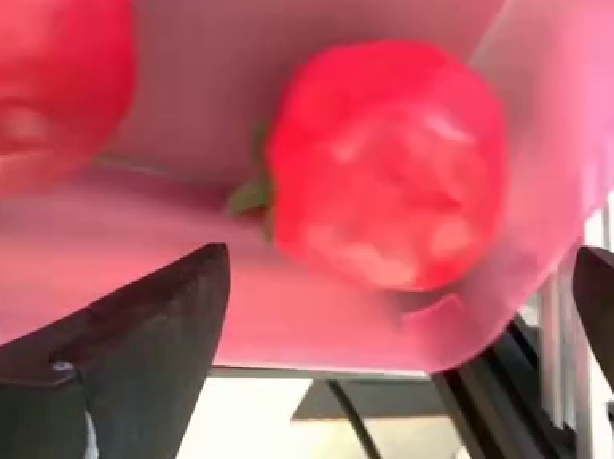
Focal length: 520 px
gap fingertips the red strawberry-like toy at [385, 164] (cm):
3
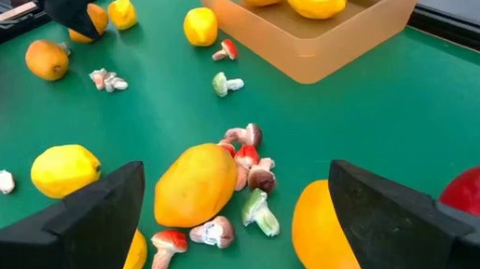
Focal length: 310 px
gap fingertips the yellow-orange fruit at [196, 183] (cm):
13
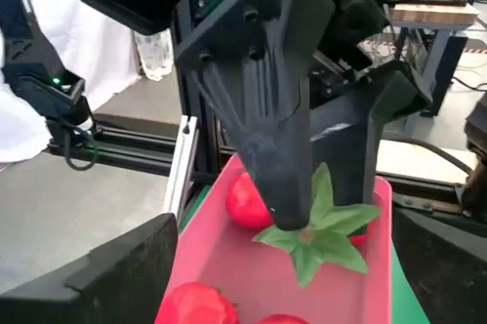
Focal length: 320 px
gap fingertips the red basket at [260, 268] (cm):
26
